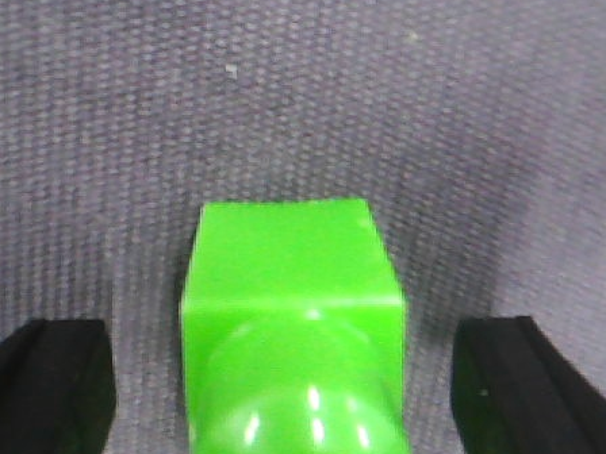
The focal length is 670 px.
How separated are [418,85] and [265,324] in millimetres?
49

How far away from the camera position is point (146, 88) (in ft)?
0.36

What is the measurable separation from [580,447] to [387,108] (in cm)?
5.8

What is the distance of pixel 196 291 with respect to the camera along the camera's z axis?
0.09 metres

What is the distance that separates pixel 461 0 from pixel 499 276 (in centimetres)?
5.2

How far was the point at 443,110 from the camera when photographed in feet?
0.37

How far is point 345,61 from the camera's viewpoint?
0.11 metres

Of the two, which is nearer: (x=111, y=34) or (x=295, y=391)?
(x=295, y=391)

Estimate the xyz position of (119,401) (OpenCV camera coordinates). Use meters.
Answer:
(-0.036, 0.035, 0.135)

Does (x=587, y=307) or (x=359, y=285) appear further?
(x=587, y=307)

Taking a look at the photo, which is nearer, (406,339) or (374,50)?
(374,50)

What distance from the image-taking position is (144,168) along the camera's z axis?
0.12 meters

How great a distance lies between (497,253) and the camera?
0.13m

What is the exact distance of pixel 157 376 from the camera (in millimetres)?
133

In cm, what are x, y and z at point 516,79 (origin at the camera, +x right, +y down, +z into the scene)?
(3.6, -2.5, 11.2)

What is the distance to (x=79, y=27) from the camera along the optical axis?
0.11 m

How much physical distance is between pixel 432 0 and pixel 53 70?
0.06m

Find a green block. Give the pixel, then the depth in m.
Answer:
[286, 262], 0.100 m
